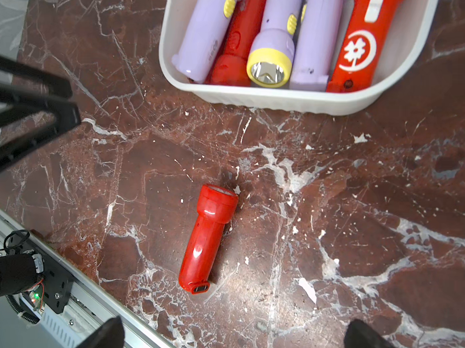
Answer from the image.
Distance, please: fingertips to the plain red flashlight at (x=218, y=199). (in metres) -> roughly 0.158 metres
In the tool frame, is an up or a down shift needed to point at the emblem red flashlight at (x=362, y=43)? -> Move up.
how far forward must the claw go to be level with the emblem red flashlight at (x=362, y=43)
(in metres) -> About 0.175 metres along the axis.
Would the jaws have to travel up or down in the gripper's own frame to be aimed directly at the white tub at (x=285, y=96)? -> In the end effector's frame, the vertical direction toward the white tub at (x=285, y=96) is up.
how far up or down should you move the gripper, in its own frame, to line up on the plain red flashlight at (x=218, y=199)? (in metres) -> It's 0.020 metres down.
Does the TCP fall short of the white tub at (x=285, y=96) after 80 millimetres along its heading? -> yes
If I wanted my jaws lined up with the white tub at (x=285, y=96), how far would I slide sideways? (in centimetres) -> About 4.4 centimetres right, I think.
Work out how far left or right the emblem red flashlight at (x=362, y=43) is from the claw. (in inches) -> It comes to 4.5 inches right.
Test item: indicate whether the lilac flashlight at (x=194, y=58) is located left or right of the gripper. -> I'd say left.
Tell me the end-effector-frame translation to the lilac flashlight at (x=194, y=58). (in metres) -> It's 0.042 metres left, 0.107 metres up and 0.209 metres forward.
